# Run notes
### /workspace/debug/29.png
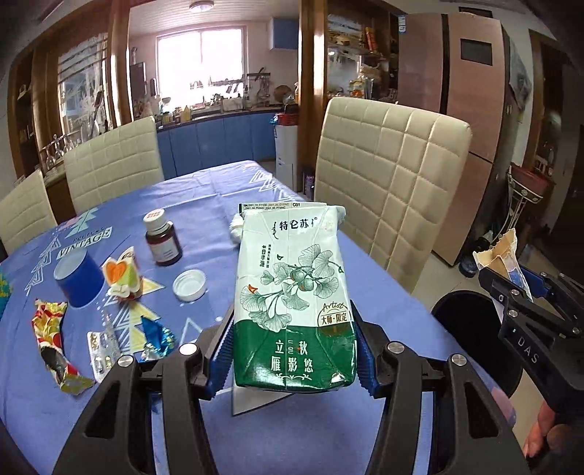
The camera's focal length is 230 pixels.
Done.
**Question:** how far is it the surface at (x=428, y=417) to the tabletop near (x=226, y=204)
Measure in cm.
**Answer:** 42.5

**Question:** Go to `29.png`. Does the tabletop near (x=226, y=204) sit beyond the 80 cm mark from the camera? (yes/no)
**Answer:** no

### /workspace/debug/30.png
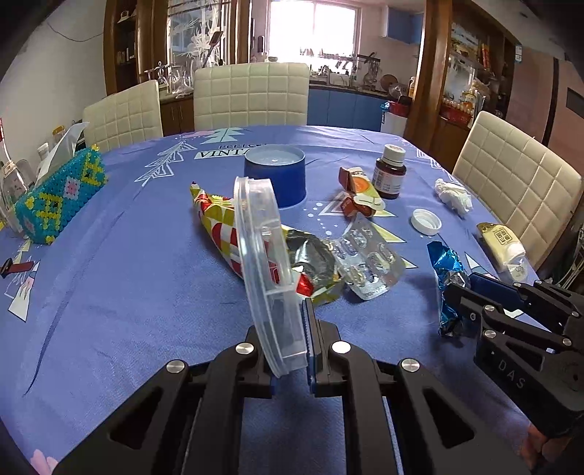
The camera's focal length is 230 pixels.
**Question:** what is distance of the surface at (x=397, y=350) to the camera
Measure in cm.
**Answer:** 13.8

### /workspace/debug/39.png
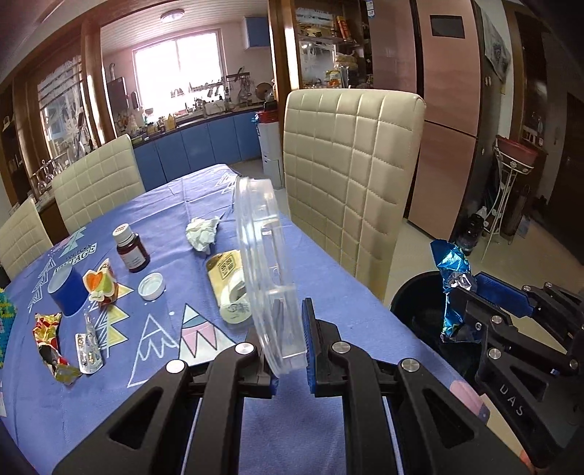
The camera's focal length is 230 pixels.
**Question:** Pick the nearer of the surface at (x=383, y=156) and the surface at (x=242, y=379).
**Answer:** surface at (x=242, y=379)

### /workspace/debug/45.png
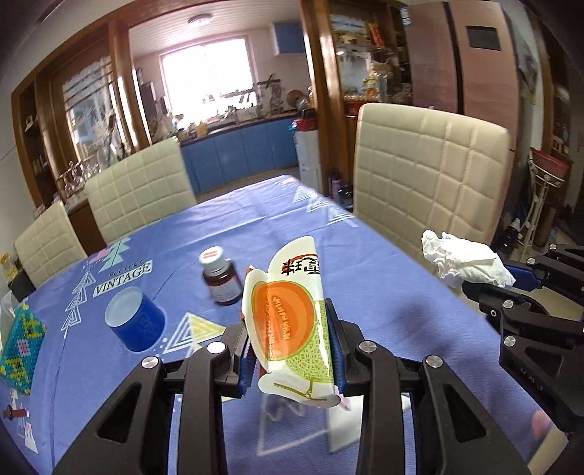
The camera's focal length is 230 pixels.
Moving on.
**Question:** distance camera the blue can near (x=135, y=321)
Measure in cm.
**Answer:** 21.4

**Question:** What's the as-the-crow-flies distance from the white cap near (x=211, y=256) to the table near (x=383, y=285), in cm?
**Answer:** 21.2

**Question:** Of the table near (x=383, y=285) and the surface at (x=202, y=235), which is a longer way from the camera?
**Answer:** surface at (x=202, y=235)

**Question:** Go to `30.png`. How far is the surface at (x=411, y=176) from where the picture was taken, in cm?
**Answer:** 35.2

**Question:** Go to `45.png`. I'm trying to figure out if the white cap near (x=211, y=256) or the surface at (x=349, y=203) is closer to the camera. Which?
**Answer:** white cap near (x=211, y=256)

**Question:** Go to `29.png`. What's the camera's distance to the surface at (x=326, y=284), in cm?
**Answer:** 10.4

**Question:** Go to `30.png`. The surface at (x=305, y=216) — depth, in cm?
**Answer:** 24.6

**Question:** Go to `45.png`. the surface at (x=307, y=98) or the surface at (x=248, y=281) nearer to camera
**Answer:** surface at (x=248, y=281)

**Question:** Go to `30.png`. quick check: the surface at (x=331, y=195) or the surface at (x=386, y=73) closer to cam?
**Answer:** surface at (x=331, y=195)

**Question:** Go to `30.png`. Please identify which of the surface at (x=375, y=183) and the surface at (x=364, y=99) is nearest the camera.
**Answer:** surface at (x=375, y=183)

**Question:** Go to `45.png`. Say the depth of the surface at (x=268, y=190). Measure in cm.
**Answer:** 55.3

